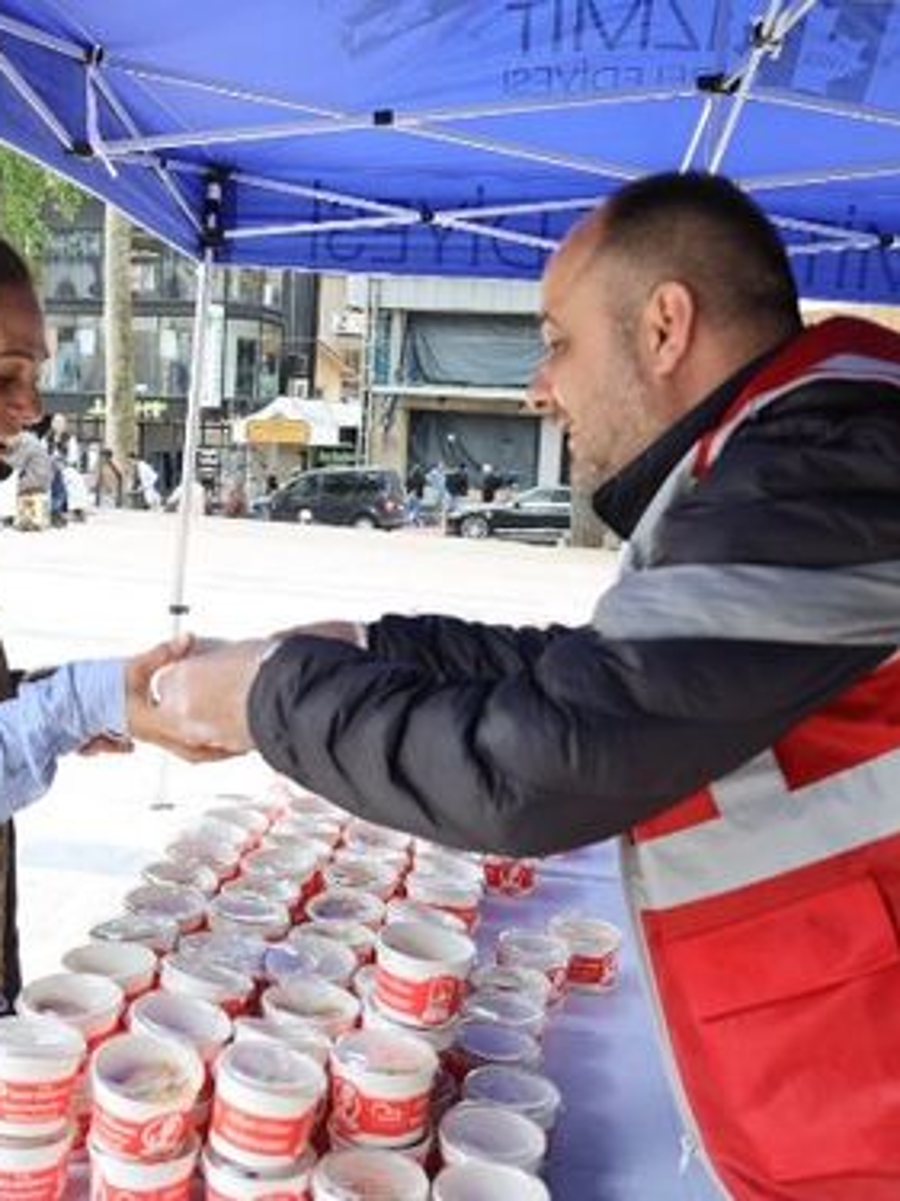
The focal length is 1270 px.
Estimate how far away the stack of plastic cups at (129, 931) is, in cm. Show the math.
Edge pixels: (93, 924), (176, 946)
Actual size ~ 13.8 cm
Size in pixels = sqrt((176 - 93)**2 + (946 - 924)**2) = 86 px
Depth = focal length * actual size / size in pixels = 1270 * 13.8 / 86 = 203.8 cm
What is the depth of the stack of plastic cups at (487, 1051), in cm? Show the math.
Edge pixels: (444, 1058), (541, 1044)
Actual size ~ 14.6 cm
Size in pixels = sqrt((541 - 444)**2 + (1058 - 1044)**2) = 98 px
Depth = focal length * actual size / size in pixels = 1270 * 14.6 / 98 = 189.2 cm
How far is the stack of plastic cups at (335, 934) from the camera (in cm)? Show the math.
Edge pixels: (292, 928), (373, 959)
Actual size ~ 14.8 cm
Size in pixels = sqrt((373 - 292)**2 + (959 - 928)**2) = 87 px
Depth = focal length * actual size / size in pixels = 1270 * 14.8 / 87 = 216.0 cm
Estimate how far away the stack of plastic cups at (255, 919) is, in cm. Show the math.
Edge pixels: (208, 910), (293, 926)
Actual size ~ 14.8 cm
Size in pixels = sqrt((293 - 208)**2 + (926 - 910)**2) = 86 px
Depth = focal length * actual size / size in pixels = 1270 * 14.8 / 86 = 218.6 cm
